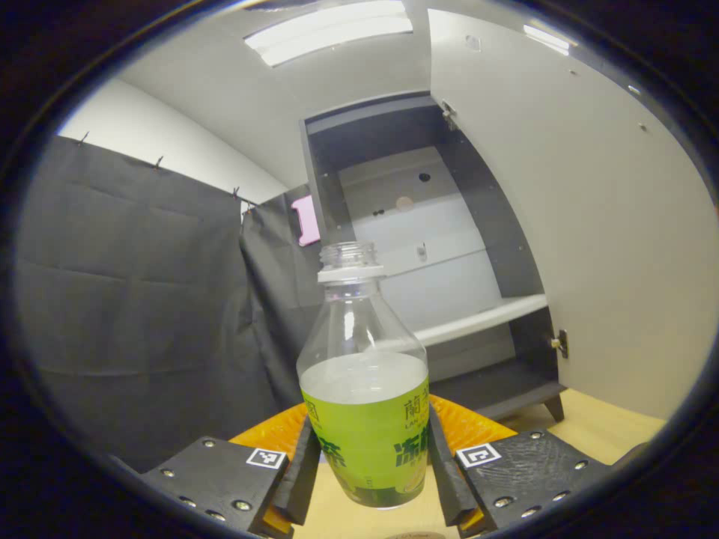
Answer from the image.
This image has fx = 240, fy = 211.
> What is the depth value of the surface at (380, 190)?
Approximately 16.7 inches
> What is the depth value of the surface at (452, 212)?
Approximately 15.3 inches
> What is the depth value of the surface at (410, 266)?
Approximately 15.0 inches
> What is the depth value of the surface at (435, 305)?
Approximately 14.2 inches
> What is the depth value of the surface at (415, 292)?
Approximately 14.7 inches
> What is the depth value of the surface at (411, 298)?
Approximately 14.7 inches
